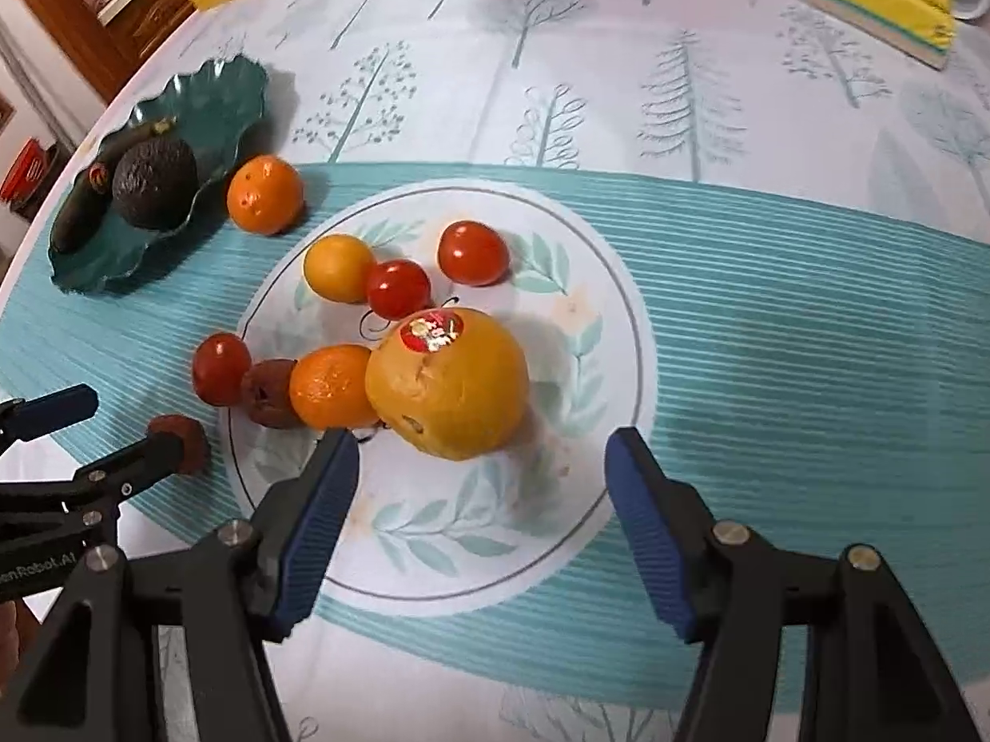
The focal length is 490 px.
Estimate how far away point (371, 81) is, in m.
0.310
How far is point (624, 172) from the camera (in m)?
0.228
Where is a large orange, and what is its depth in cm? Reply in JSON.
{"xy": [264, 196], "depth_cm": 23.5}
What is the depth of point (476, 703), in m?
0.136
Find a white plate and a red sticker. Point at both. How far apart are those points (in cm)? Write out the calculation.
White plate: at (437, 538), depth ≈ 17.0 cm
Red sticker: at (437, 329), depth ≈ 15.3 cm
Offset across the image ≈ 8.0 cm
Depth offset = 17.0 - 15.3 = 1.7 cm
Distance = sqrt(offset across the image^2 + depth offset^2) = sqrt(8.0^2 + 1.7^2) = 8.2 cm
